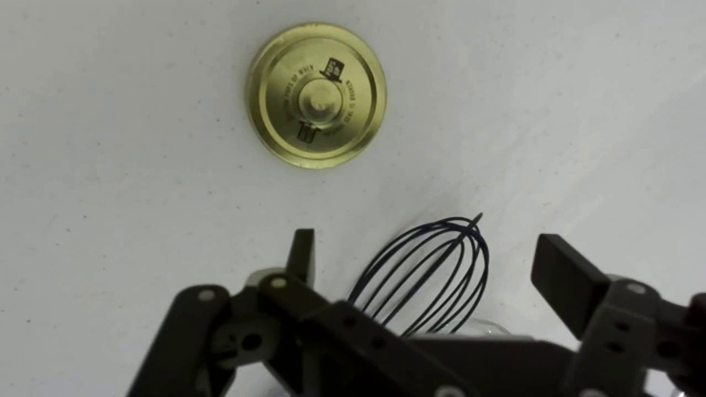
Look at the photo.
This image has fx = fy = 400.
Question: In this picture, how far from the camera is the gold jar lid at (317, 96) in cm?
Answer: 18 cm

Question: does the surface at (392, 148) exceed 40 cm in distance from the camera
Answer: nope

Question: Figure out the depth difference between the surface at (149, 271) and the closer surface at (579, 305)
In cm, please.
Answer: 7 cm

